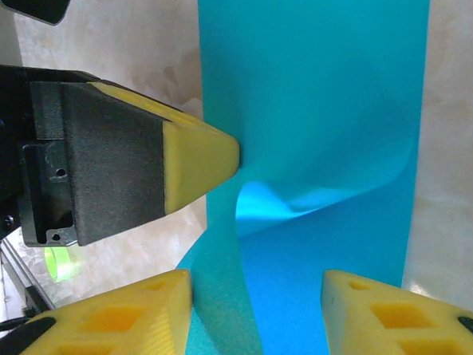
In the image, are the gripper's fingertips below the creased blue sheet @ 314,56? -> yes
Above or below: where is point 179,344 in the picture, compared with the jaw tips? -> below
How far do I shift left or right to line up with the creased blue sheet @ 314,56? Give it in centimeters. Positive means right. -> 2.1
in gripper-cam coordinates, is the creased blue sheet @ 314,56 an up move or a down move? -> up
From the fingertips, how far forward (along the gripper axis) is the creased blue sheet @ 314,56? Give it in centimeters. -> 4.9
